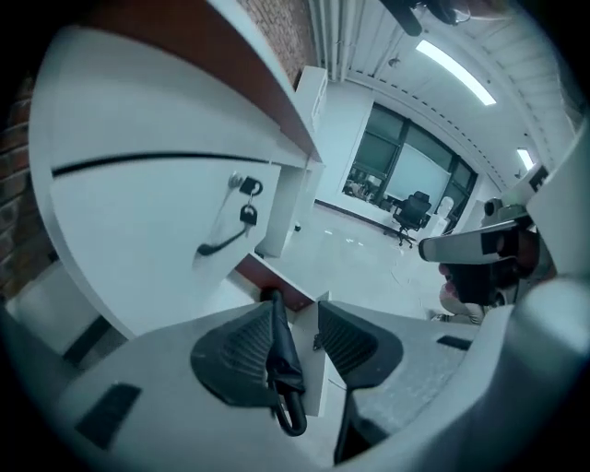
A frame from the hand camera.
At what distance from the camera does the key located at (248, 190) appear?
Answer:
17 centimeters
Along the viewing direction, how far away is point (313, 299)?
Answer:
39 centimeters
Judging by depth only, is point (367, 218) nearer to the viewer than point (174, 168)? Write 1 for yes and 0 for no.
Answer:
0
Can you tell how far point (350, 236) is from the camera?
Answer:
186 centimeters
How far from the camera would you say point (236, 266) is?
Answer:
39 centimeters
Work out how far the key located at (248, 190) is from point (236, 266).
Answer:
29 centimeters
distance camera point (389, 218)
Answer:
280 centimeters
Estimate the true distance between point (313, 299) and point (367, 218).
Answer:
297 centimeters
